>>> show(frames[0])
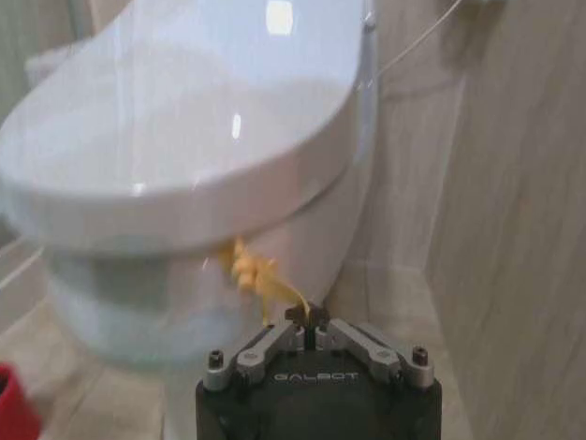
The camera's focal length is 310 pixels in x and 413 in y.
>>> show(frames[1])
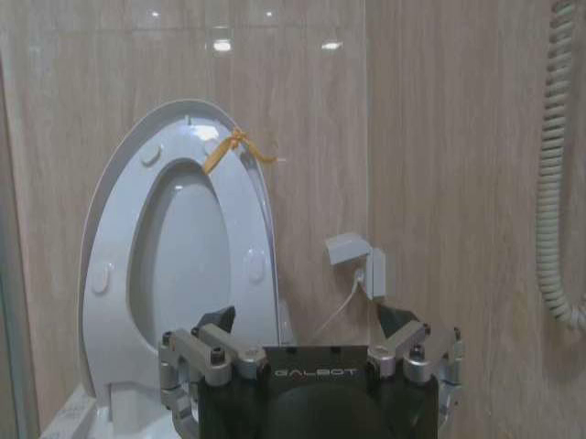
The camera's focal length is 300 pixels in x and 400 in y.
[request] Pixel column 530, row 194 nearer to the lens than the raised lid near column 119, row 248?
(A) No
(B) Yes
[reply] B
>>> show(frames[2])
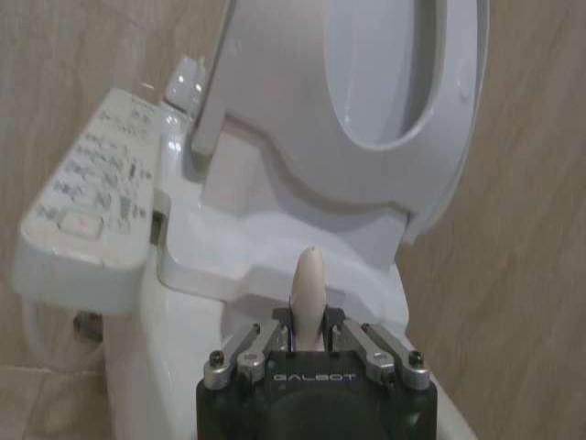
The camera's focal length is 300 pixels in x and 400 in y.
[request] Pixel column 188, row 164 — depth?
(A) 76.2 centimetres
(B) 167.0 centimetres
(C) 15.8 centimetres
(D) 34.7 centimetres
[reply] D
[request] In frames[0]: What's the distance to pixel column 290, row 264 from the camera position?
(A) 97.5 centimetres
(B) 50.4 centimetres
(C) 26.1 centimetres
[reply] C
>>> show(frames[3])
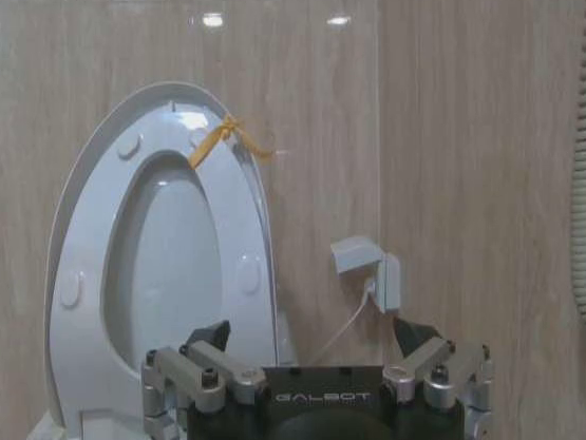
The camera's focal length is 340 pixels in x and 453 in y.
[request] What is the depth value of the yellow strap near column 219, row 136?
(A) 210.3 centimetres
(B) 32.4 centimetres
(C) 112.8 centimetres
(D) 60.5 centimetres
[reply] D
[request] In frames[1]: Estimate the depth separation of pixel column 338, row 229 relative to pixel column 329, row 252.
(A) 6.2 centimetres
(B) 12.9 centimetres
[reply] B
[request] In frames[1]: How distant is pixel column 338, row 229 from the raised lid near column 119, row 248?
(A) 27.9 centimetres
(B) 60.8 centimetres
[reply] B
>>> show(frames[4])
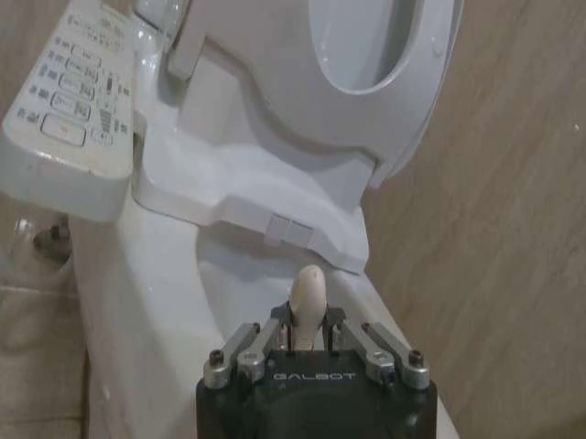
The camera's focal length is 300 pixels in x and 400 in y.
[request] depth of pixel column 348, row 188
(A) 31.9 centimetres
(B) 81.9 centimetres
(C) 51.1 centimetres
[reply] C
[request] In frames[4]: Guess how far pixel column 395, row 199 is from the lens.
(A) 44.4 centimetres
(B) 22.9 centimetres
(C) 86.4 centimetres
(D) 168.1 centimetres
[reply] C
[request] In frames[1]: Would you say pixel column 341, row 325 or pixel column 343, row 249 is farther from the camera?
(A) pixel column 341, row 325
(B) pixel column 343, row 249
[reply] A
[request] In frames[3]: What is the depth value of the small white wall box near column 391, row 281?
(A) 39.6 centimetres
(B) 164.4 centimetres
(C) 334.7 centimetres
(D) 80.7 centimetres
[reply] D
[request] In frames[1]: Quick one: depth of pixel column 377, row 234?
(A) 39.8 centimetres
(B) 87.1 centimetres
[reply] B
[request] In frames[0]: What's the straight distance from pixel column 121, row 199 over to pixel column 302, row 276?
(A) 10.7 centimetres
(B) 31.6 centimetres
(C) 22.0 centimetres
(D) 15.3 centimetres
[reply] D
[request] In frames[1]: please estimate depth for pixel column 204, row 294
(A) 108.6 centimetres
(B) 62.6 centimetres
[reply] B
